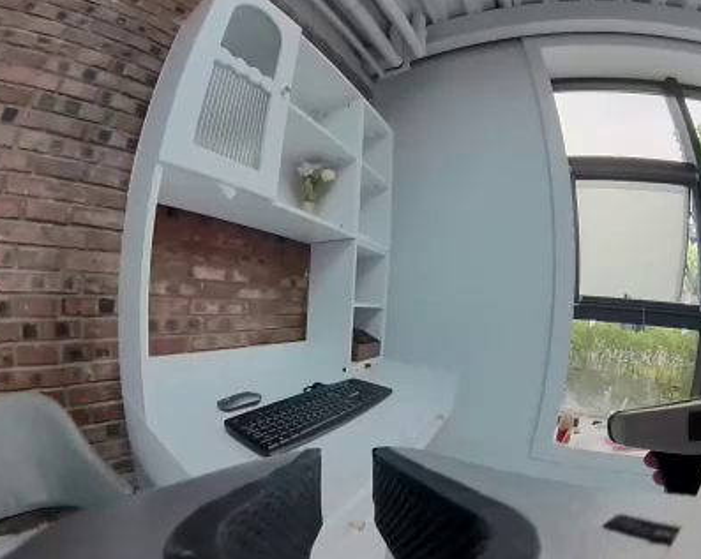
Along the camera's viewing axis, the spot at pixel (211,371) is 73.3 cm out.
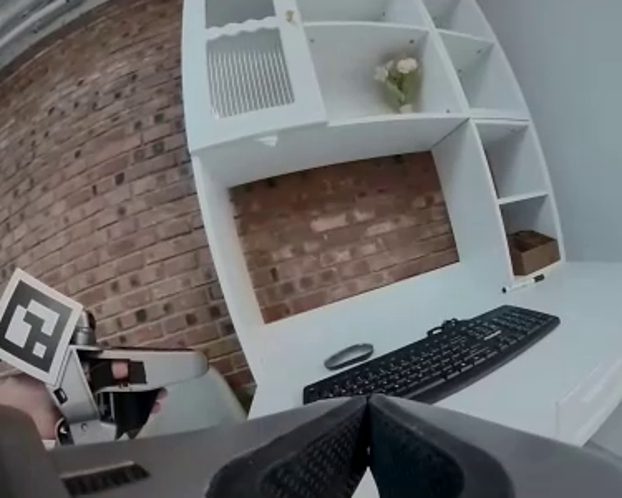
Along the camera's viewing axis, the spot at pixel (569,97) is 44.0 cm out.
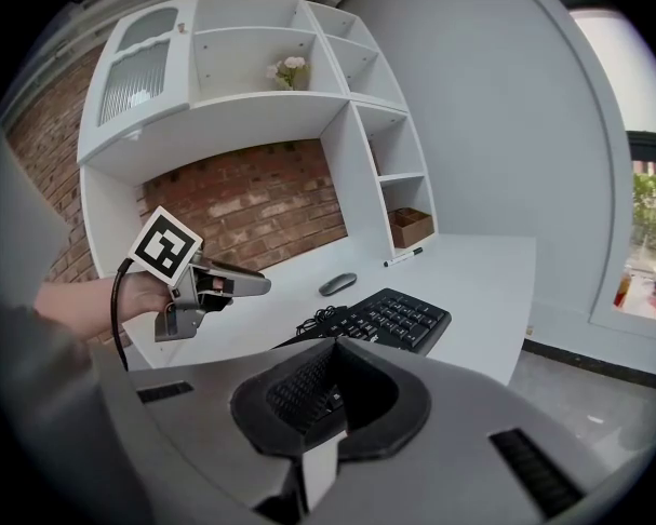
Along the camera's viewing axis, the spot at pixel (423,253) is 46.6 cm out.
